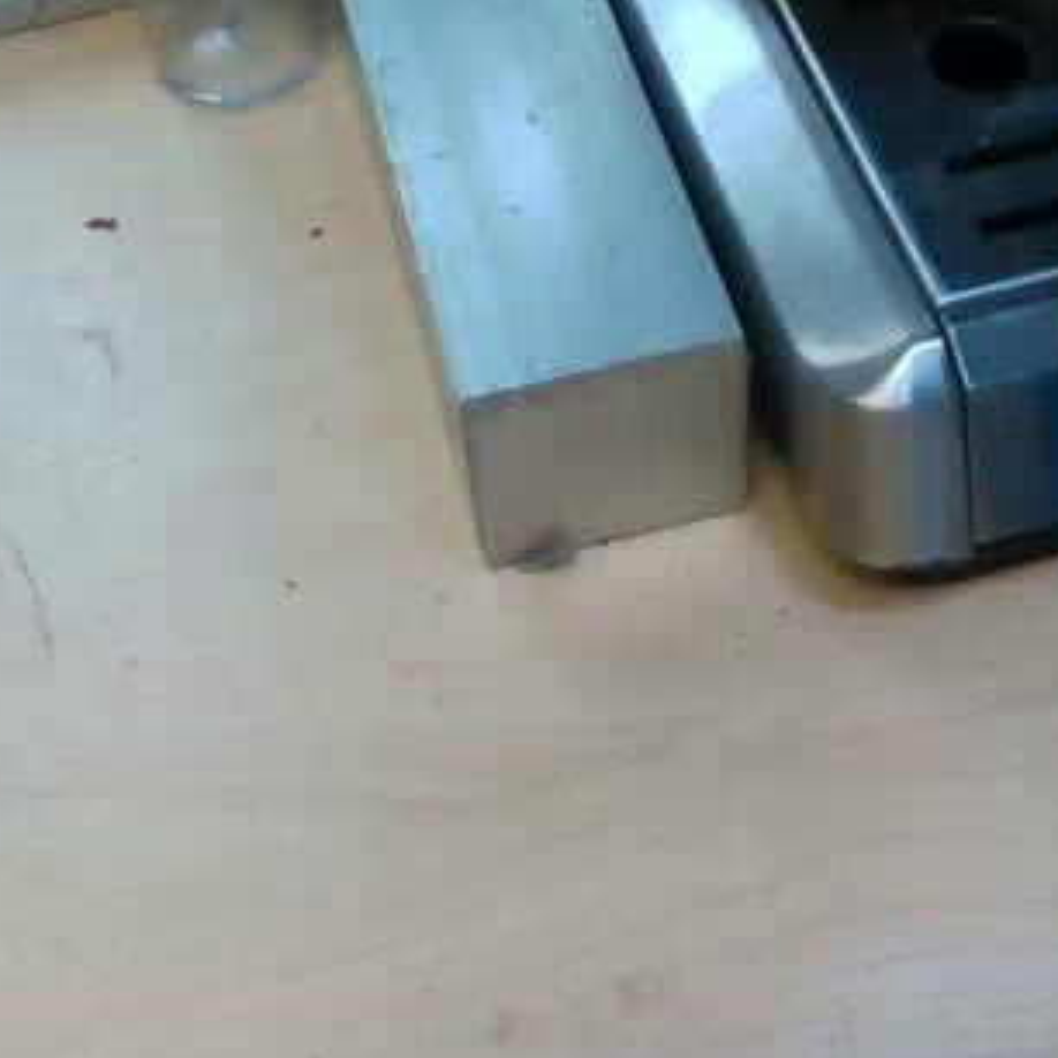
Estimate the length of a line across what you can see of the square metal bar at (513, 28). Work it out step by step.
Actual size ~ 5.0 cm
Edges: (361, 70), (605, 4)
Size in pixels = sqrt((605 - 361)**2 + (70 - 4)**2) = 253 px
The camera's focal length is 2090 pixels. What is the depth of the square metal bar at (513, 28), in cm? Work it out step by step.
Distance from the camera = focal length * actual size / size in pixels = 2090 * 5.0 / 253 = 41.3 cm
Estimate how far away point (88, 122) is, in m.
0.48
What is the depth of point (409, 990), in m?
0.34
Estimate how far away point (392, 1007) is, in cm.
34.2
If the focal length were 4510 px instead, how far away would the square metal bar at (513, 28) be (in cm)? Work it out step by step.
Distance from the camera = focal length * actual size / size in pixels = 4510 * 5.0 / 253 = 89.1 cm
